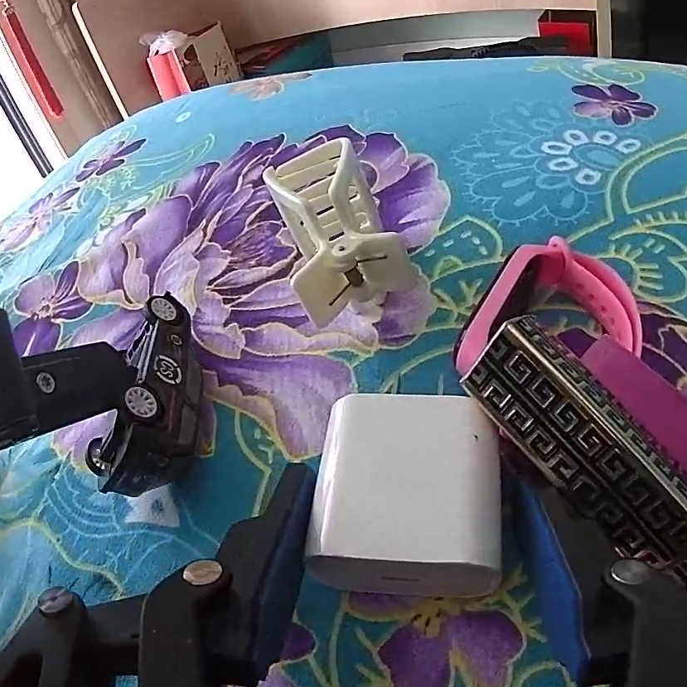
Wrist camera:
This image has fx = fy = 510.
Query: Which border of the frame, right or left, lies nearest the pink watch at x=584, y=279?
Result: Right
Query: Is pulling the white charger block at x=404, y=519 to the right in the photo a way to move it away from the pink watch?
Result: No
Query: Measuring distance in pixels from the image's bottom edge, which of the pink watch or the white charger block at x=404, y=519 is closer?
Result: The white charger block
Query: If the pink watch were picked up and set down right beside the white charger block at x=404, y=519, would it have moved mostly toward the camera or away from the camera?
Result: Toward the camera
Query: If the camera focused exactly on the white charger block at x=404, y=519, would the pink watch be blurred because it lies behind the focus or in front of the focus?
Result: Behind the focus
